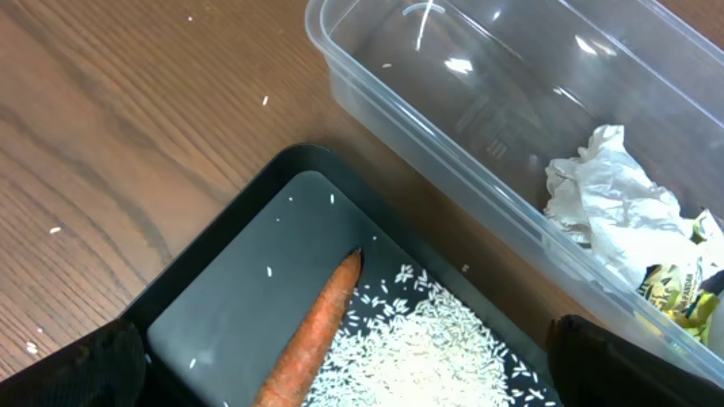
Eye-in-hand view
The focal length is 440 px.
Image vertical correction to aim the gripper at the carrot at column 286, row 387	Down
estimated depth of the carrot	26.3cm
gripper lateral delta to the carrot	Left by 3.3cm
